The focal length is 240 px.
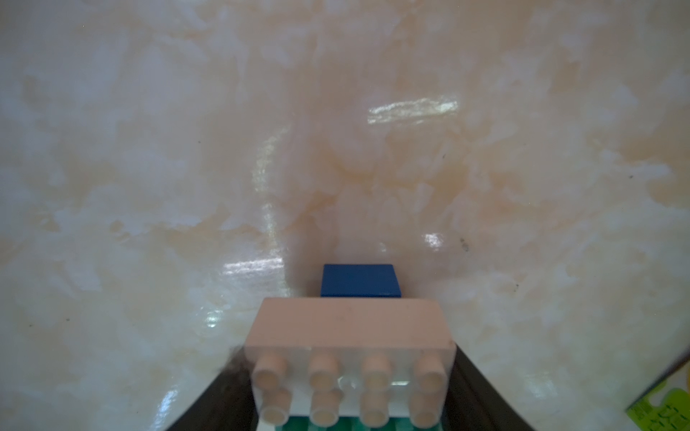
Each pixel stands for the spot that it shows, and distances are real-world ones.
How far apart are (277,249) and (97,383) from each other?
130 millimetres

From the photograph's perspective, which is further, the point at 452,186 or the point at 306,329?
the point at 452,186

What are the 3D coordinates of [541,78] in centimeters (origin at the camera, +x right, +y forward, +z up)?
(7.2, 8.8, 4.5)

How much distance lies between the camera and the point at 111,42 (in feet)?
0.269

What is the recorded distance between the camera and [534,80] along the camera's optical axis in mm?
88

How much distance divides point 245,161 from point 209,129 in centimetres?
1.7

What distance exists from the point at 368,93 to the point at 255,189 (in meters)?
0.056

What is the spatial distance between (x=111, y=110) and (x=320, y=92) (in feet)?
0.253

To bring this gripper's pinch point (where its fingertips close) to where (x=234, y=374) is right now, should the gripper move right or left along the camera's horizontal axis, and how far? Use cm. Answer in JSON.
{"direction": "left", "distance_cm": 3.4}

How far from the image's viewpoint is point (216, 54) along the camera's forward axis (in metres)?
0.084

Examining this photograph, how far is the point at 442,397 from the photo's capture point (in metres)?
0.072

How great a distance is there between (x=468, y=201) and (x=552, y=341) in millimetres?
94

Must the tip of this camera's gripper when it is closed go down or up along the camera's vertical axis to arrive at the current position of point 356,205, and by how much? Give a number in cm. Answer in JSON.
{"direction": "up", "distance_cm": 5.3}

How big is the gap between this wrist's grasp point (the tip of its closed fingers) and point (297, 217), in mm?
53

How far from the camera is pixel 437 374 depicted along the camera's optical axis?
7.0 cm

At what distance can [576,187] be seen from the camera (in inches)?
3.99

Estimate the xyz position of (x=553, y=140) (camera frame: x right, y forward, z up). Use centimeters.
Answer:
(8.3, 9.5, 2.6)

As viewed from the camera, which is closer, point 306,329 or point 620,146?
point 306,329

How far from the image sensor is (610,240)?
0.361ft

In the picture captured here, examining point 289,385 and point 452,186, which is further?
point 452,186

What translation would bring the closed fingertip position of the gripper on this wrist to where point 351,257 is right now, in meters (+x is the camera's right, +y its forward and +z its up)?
(0.003, 0.015, 0.031)

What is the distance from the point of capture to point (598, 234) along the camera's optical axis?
109 mm

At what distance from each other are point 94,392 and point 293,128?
177 mm

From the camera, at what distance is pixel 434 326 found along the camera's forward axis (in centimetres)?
7.7

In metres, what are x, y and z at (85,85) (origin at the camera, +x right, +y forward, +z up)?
(-0.092, 0.086, 0.042)
